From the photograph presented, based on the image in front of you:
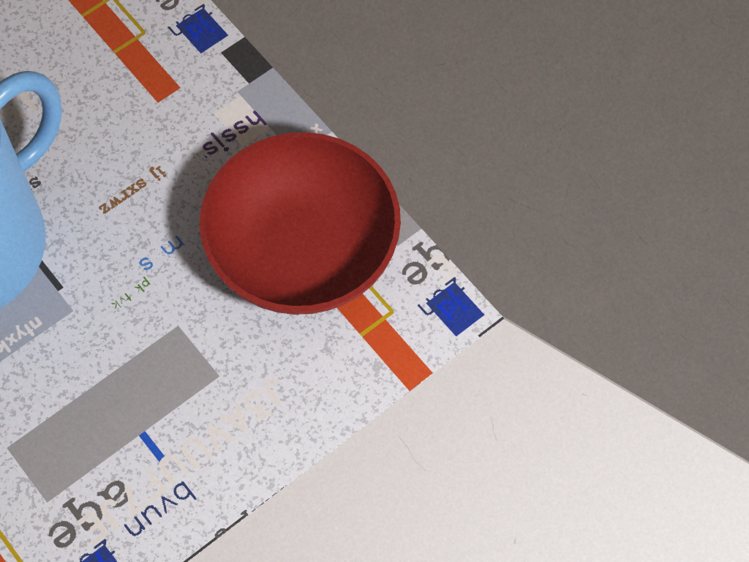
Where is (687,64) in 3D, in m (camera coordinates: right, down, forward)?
(0.414, -0.286, 1.920)

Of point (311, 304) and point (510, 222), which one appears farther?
point (510, 222)

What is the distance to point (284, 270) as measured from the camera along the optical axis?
758 millimetres

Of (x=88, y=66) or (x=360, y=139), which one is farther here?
(x=360, y=139)

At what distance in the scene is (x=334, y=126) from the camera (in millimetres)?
1878

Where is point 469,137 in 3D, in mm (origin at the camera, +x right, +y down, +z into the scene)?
(123, -185, 1872)

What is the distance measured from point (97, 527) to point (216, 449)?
0.068 meters

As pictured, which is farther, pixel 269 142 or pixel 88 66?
pixel 88 66

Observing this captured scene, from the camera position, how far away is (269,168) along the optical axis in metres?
0.770

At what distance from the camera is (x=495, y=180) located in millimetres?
1846

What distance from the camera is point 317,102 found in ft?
6.208

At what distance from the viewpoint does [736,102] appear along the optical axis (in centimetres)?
189.6

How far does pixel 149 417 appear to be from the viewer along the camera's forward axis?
2.388 ft

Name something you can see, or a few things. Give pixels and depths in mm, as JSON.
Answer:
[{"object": "bowl", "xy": [300, 222], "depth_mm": 769}]

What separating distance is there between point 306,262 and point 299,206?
33 millimetres

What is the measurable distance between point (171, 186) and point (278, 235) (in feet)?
0.219

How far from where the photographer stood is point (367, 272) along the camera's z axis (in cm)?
74.7

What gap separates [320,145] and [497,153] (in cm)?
111.7
